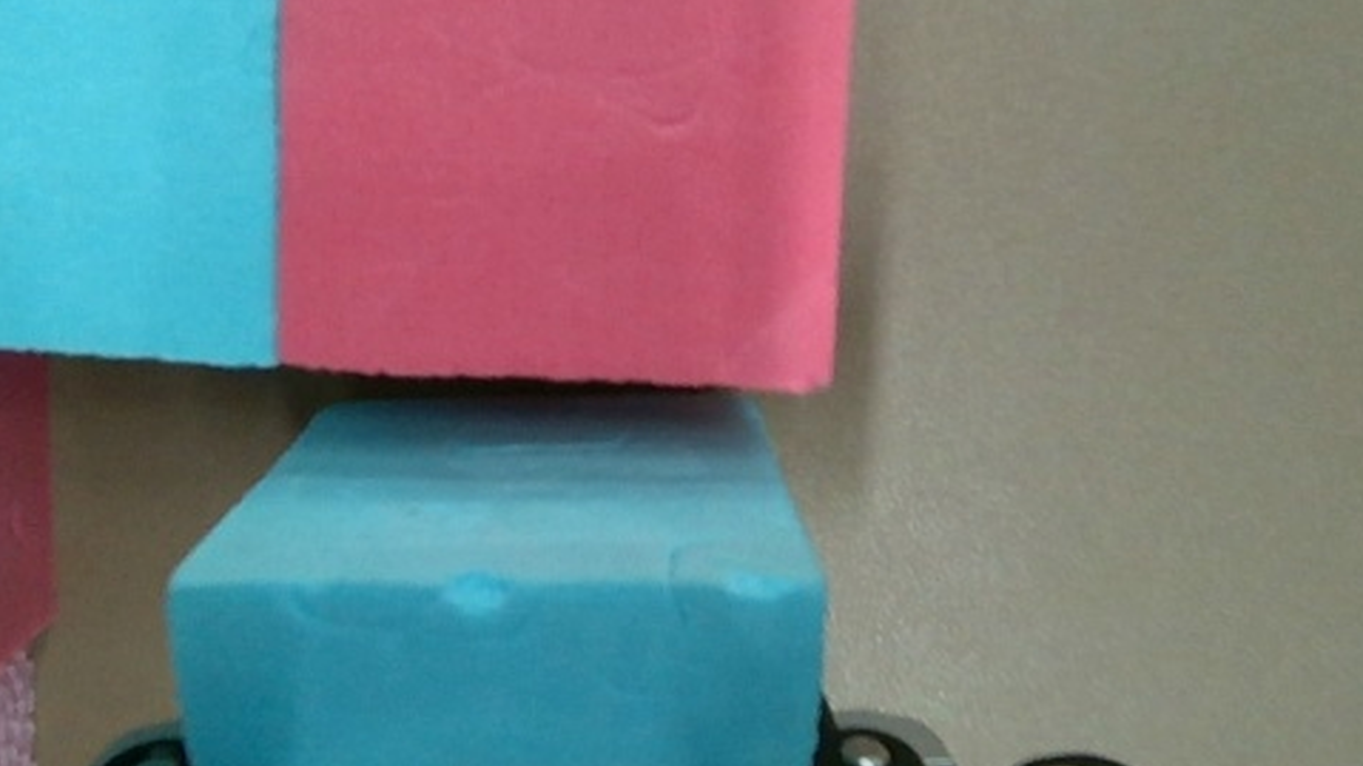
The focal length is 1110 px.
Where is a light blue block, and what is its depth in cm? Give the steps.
Location: (496, 639)
Edge pixels: (174, 657), (820, 657)
Span in the image = 820 - 174 = 646 px
True span ~ 6.0 cm
Depth = focal length * true span / span in the image = 1110 * 6.0 / 646 = 10.3 cm
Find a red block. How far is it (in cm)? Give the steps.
Location: (570, 24)
Edge pixels: (284, 92), (847, 101)
Span in the image = sqrt((847 - 284)**2 + (101 - 92)**2) = 563 px
True span ~ 5.7 cm
Depth = focal length * true span / span in the image = 1110 * 5.7 / 563 = 11.2 cm
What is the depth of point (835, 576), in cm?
18.1
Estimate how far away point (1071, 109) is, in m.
0.171
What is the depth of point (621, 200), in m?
0.112
